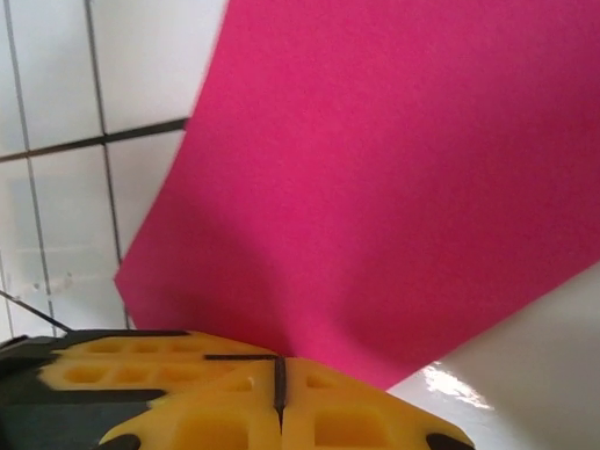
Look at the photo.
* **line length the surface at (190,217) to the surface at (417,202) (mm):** 82
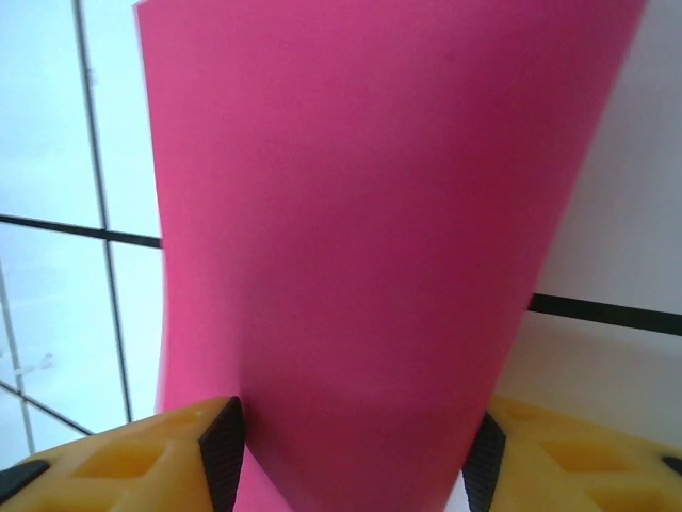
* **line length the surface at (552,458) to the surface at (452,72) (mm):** 69
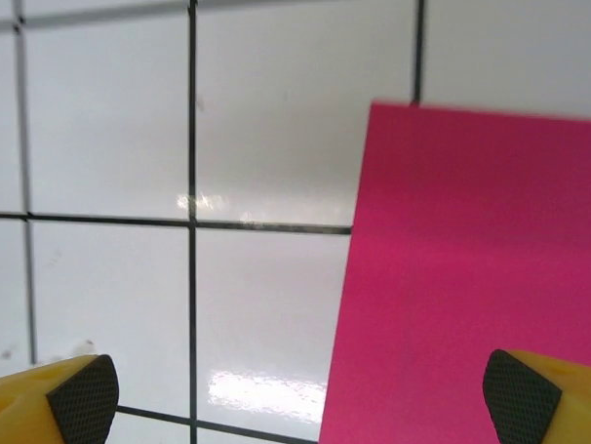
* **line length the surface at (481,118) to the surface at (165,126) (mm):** 138
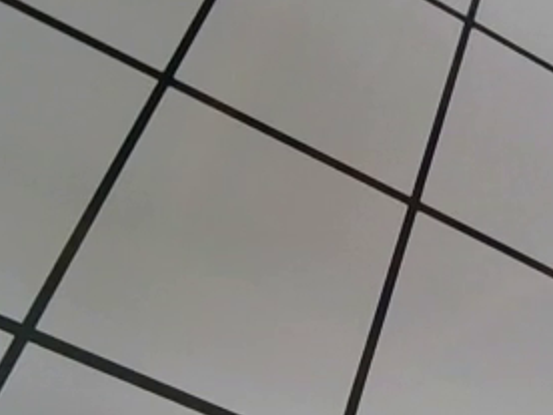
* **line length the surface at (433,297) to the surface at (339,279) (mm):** 36
